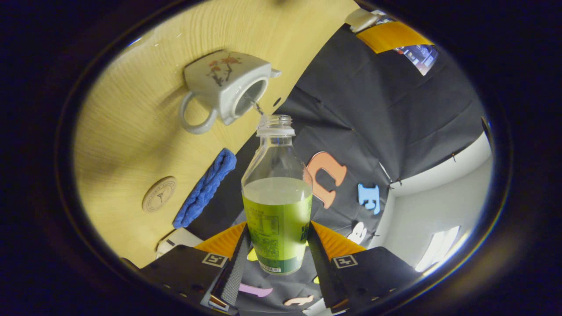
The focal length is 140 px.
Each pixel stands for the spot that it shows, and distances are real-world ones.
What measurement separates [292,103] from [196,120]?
2.476 ft

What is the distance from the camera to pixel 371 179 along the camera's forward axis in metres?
1.047

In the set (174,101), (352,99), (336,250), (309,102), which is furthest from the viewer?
(309,102)

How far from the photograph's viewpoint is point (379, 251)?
0.190 ft

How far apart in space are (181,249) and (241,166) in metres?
0.570

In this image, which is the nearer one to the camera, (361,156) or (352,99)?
(352,99)

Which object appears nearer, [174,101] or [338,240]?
[338,240]

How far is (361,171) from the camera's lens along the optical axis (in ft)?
3.280

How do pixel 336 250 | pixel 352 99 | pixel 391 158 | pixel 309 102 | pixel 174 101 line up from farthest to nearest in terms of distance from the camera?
pixel 391 158
pixel 309 102
pixel 352 99
pixel 174 101
pixel 336 250

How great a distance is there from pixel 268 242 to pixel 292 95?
3.137ft

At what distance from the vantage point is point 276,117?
0.357 ft

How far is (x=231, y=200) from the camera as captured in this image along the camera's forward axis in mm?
555

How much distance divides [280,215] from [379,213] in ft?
4.764

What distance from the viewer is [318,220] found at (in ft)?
2.390

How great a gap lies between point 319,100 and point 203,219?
3.447 feet

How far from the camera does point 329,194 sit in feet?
2.666

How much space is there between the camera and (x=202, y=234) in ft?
1.494

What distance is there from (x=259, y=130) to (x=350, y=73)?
31.37 inches

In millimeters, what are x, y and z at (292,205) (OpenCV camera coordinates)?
(7, 35, 95)

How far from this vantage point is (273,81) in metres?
0.366

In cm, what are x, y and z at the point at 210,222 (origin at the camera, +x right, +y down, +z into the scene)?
(-30.3, 29.4, 48.9)

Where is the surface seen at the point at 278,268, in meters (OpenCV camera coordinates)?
(-0.005, 0.129, 0.108)

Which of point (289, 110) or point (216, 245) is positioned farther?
point (289, 110)
